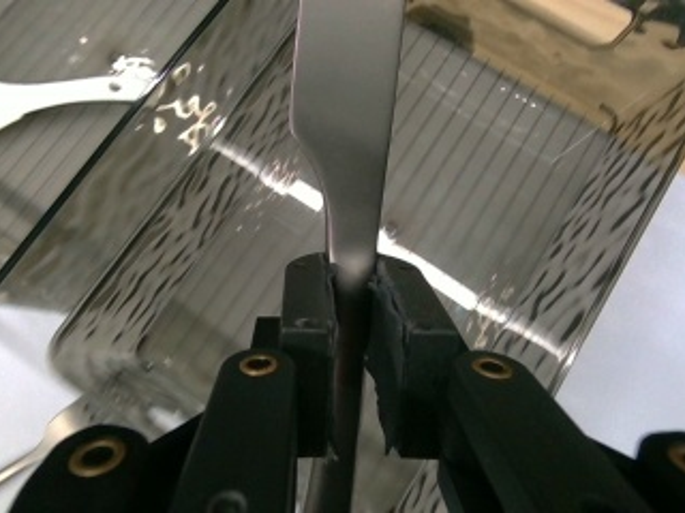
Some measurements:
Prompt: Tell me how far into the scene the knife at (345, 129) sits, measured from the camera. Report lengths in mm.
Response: 82 mm

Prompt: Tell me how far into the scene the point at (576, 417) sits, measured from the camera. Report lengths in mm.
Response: 236 mm

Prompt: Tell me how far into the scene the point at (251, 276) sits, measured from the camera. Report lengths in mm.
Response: 236 mm

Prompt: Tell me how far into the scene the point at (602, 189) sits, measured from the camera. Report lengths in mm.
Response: 233 mm

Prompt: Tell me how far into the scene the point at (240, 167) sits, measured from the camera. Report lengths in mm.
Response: 221 mm

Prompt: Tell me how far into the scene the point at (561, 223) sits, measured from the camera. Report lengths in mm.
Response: 255 mm

